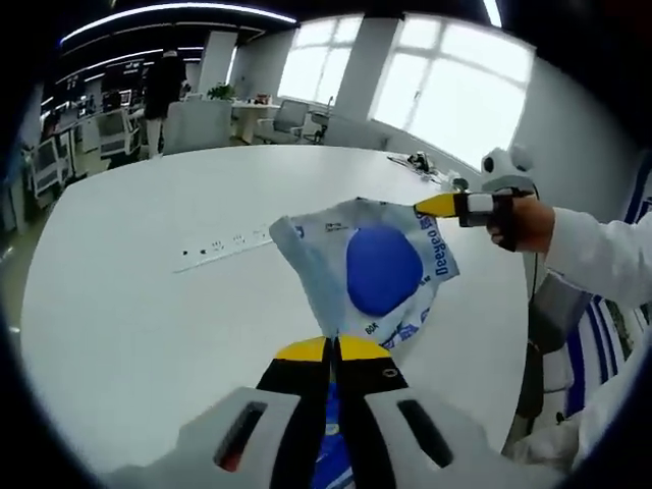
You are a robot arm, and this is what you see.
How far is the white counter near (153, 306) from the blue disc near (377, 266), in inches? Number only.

11.5

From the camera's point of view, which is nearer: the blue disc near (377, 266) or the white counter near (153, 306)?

blue disc

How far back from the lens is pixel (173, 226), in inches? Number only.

13.2

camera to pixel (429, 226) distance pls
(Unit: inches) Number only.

9.3

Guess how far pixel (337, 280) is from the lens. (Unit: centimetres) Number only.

13.6

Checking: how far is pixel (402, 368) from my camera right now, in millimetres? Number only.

249

